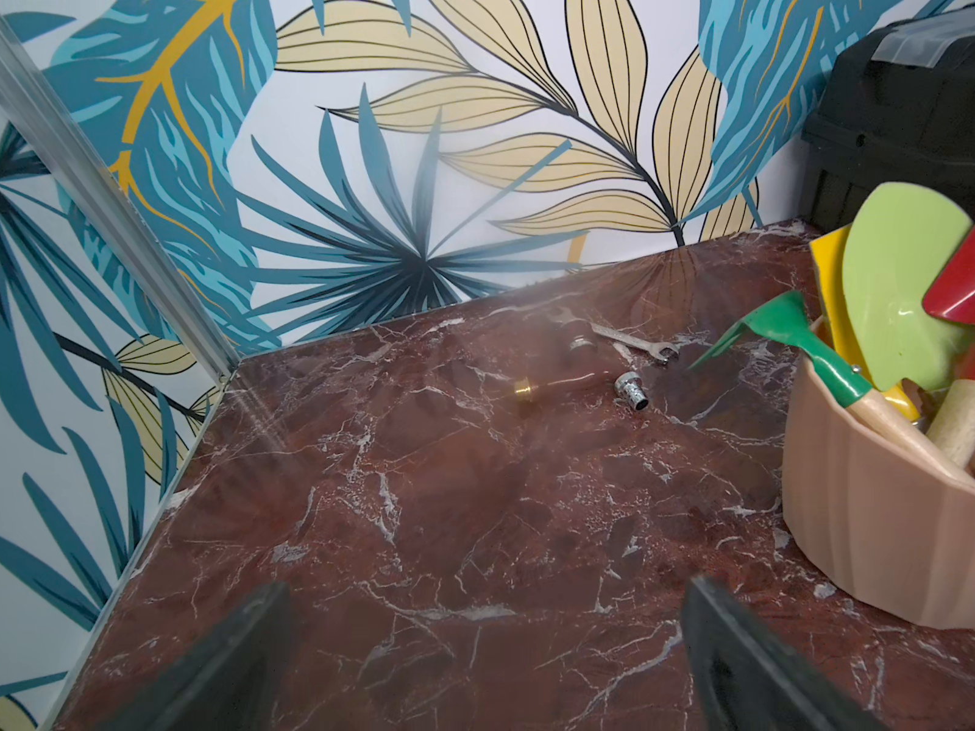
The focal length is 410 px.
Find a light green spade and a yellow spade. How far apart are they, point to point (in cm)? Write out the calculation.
Light green spade: at (900, 279), depth ≈ 21.6 cm
Yellow spade: at (832, 272), depth ≈ 21.2 cm
Difference in the image plane ≈ 4.1 cm
Depth difference = 21.6 − 21.2 = 0.4 cm
Distance = √(difference in the image plane² + depth difference²) = √(4.1² + 0.4²) = 4.1 cm
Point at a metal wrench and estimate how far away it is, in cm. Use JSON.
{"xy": [627, 339], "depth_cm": 42.4}
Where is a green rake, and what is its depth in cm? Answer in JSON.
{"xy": [779, 323], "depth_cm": 20.8}
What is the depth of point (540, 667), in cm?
24.0
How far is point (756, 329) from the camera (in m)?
0.199
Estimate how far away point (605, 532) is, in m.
0.289
